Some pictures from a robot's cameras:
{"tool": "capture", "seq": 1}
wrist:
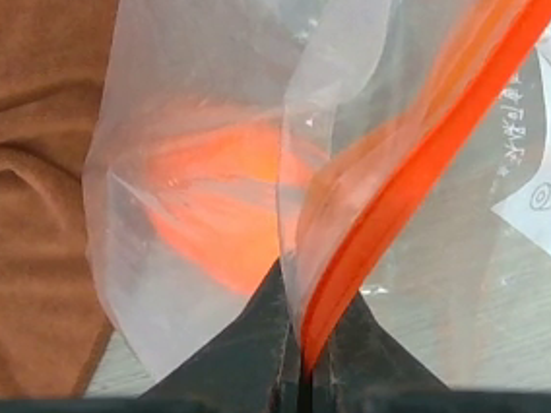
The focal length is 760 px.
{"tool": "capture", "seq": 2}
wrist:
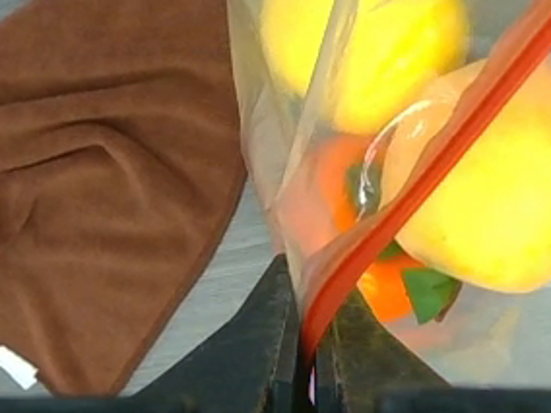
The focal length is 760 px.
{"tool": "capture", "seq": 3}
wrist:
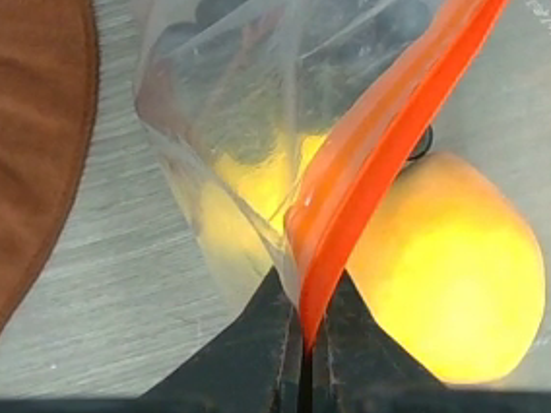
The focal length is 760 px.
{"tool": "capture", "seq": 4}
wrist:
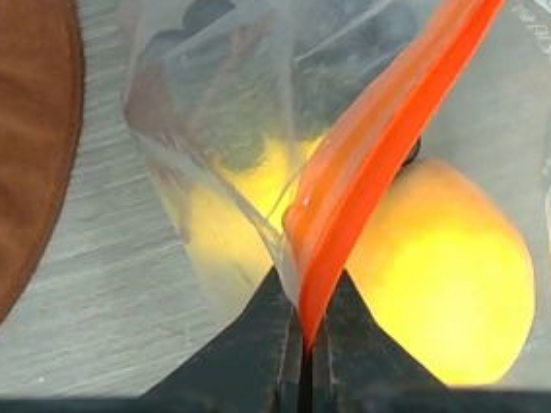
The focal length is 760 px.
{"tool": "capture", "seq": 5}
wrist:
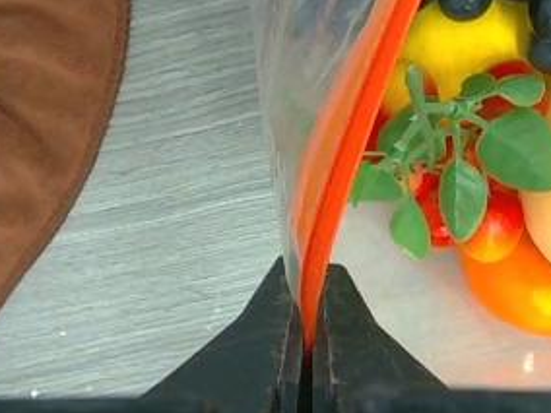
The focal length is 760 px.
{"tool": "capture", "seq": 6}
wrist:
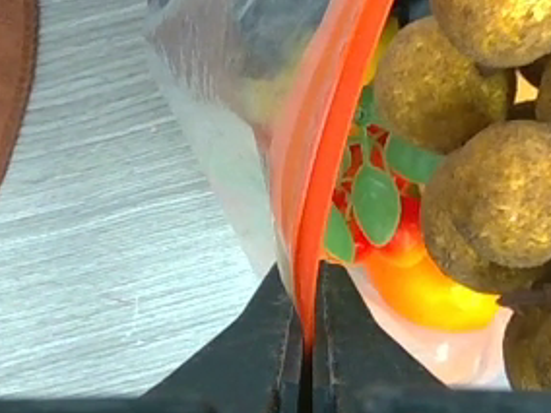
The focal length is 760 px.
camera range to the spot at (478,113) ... 12.0 centimeters
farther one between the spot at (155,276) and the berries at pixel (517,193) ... The spot at (155,276)
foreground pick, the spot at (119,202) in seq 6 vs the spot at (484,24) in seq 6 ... The spot at (484,24) in seq 6
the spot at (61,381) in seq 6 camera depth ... 36.4 centimeters
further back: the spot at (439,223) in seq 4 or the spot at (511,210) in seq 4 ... The spot at (511,210) in seq 4
